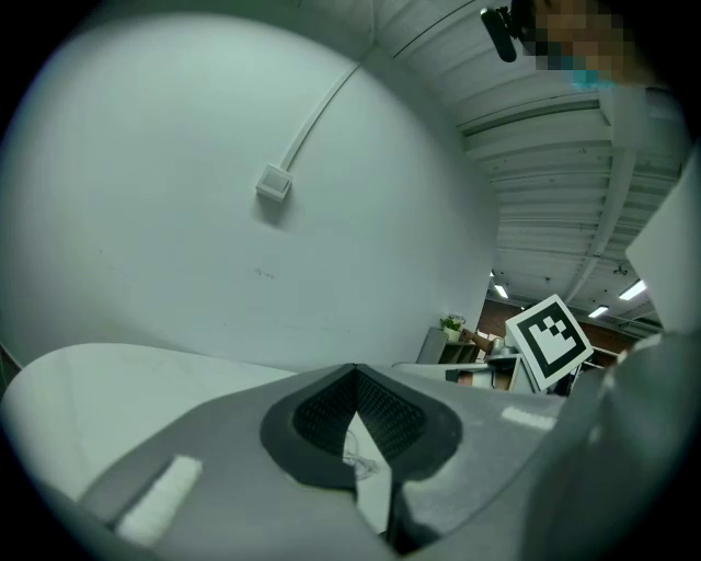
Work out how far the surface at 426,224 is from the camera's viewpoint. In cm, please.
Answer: 77.3
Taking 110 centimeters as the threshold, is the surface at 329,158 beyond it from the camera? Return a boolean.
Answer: false
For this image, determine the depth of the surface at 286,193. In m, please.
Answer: 0.449
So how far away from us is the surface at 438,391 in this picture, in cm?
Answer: 6.8
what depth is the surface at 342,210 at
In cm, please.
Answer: 54.7
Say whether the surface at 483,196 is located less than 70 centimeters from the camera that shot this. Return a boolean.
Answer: false
